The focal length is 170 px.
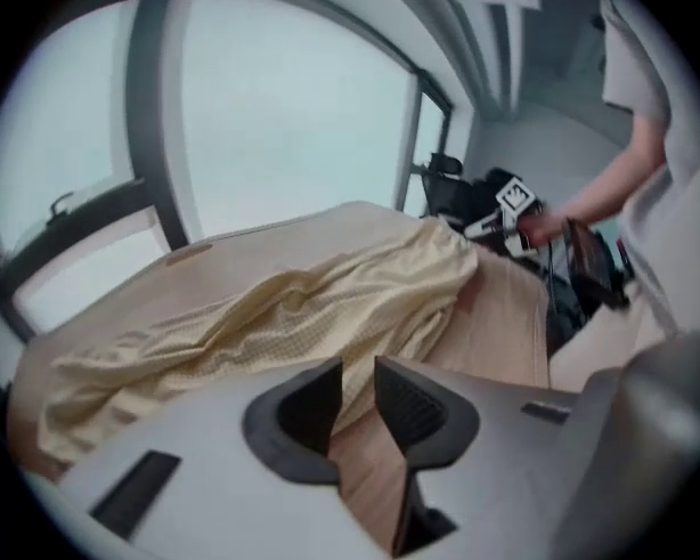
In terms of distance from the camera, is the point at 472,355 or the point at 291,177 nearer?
the point at 472,355

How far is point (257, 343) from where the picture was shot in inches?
7.55

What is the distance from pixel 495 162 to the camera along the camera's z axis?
193.4 cm

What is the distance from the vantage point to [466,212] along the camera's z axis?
3.918 ft

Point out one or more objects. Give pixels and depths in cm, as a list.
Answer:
- cloth (310, 316): 22.4 cm

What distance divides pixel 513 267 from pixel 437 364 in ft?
1.577

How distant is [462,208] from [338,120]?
3.699ft

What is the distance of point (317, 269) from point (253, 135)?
2.349 feet

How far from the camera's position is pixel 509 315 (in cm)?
26.0

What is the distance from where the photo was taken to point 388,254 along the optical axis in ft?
1.161

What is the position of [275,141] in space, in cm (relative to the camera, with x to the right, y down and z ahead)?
(-34.2, -61.7, 60.9)

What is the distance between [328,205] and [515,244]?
994 mm

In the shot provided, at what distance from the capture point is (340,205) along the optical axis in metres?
0.639

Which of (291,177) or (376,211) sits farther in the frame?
(291,177)

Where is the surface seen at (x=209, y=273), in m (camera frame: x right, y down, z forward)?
(-0.275, -0.011, 0.284)

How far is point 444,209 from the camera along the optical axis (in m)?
1.152

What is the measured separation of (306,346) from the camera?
0.193m

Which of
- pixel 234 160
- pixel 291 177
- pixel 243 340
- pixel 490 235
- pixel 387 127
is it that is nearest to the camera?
pixel 243 340
